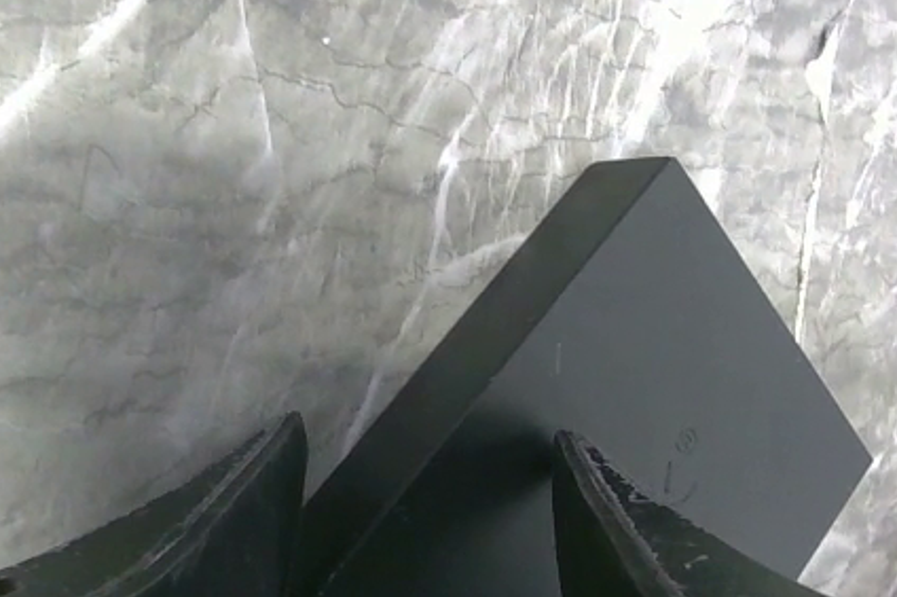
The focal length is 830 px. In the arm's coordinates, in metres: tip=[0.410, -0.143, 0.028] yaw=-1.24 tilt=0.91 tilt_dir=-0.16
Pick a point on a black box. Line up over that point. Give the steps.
Black box: at (635, 386)
Going straight down, the gripper lands at: (429, 446)
Error right in the picture ≈ 0.040 m
Error up in the picture ≈ 0.009 m
Picture right, in the arm's axes = (cos(yaw), sin(yaw)) = (cos(-1.24), sin(-1.24)) = (0.325, -0.946)
Picture up, in the arm's axes = (-sin(yaw), cos(yaw)) = (0.946, 0.325)
Move = error right × picture right + error up × picture up = 0.040 × (0.325, -0.946) + 0.009 × (0.946, 0.325) = (0.022, -0.035) m
New position = tip + move = (0.410, -0.143) + (0.022, -0.035) = (0.432, -0.178) m
Distance to move = √(0.022² + (-0.035)²) = 0.041 m
Lined up to begin with (within 0.02 m)? 0.041 ≥ 0.02, so no
